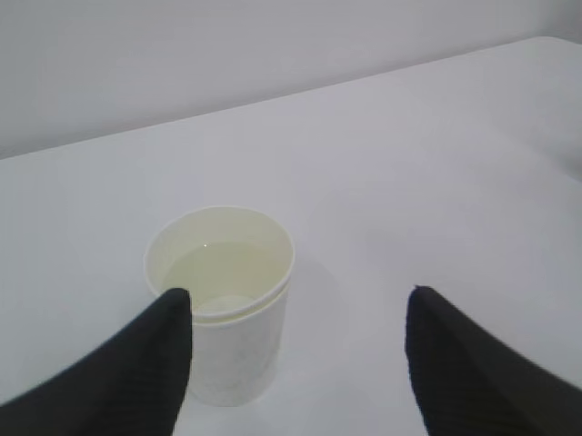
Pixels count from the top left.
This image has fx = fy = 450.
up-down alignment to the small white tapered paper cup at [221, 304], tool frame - Down 9 centimeters.
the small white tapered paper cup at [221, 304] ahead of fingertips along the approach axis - 14 centimeters.
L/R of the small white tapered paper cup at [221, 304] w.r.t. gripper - Left.
